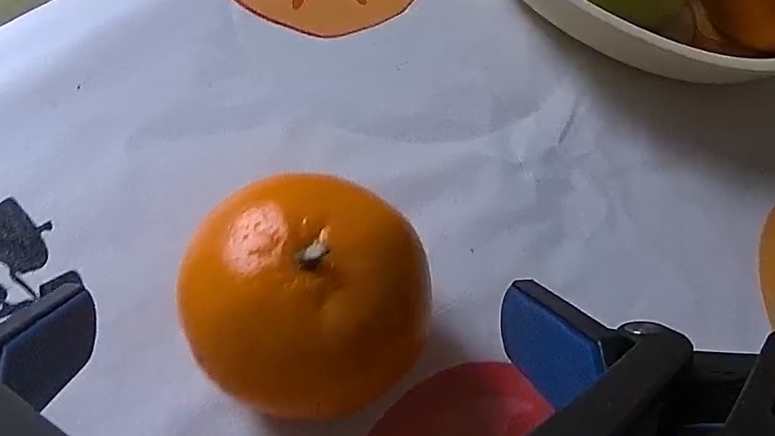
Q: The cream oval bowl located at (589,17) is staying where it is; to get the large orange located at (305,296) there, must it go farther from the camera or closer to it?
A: farther
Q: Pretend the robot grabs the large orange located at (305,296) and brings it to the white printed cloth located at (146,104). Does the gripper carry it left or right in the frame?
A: left
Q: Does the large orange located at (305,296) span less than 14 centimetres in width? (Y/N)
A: Y
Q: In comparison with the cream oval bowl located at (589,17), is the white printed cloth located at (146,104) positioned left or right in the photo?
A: left
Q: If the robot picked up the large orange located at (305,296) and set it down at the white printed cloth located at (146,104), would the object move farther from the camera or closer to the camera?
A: farther
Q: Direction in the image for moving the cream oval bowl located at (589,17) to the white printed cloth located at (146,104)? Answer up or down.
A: down
